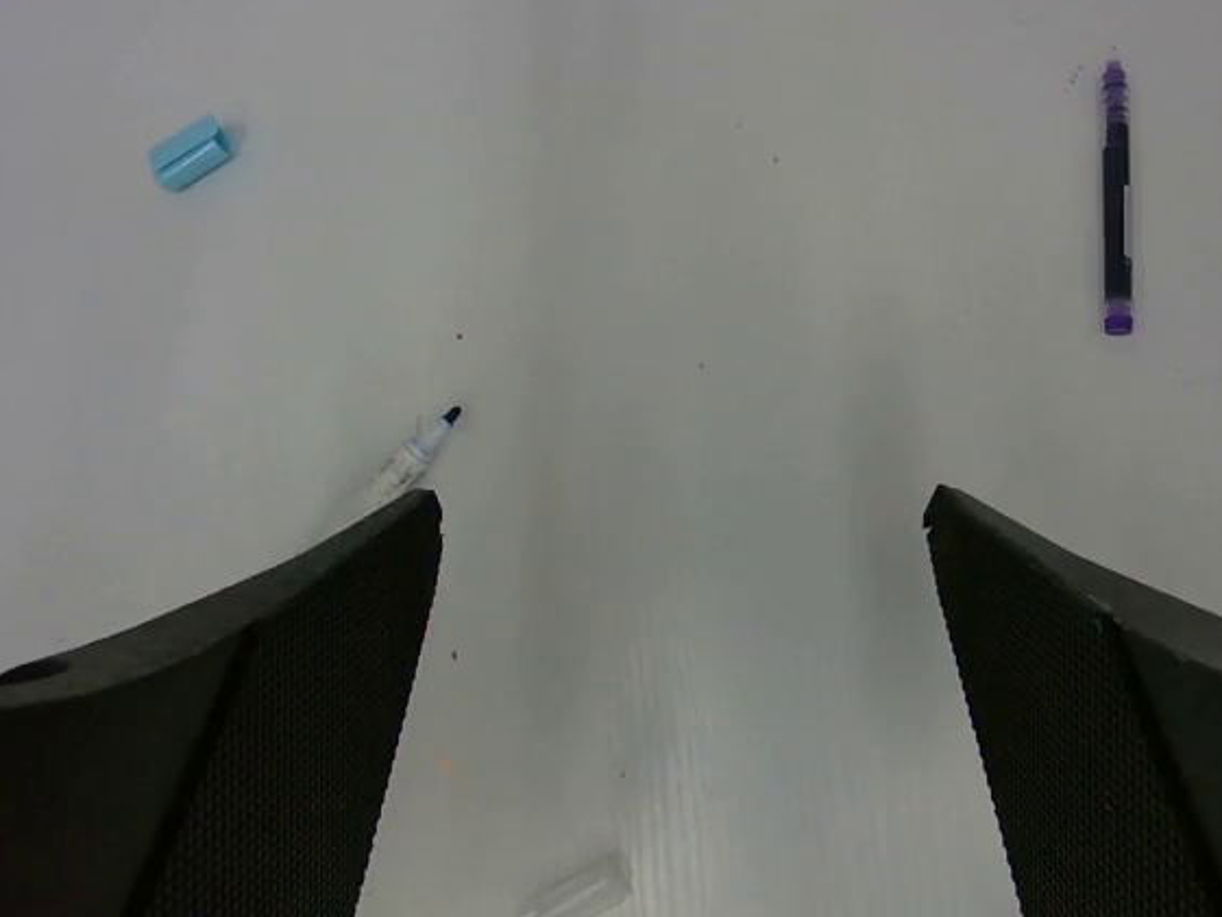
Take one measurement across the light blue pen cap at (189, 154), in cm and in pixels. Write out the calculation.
Actual size ≈ 4.3 cm
Endpoints: (156, 176), (224, 133)
Size in pixels = √((224 - 156)² + (176 - 133)²) = 80 px
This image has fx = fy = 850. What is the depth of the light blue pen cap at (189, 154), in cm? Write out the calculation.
Distance from the camera = focal length · actual size / size in pixels = 850 · 4.3 / 80 = 45.7 cm
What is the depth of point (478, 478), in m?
0.357
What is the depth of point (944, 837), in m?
0.281
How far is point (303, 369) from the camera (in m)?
0.394
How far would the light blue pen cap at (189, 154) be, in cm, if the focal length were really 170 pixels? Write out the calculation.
Distance from the camera = focal length · actual size / size in pixels = 170 · 4.3 / 80 = 9.1 cm
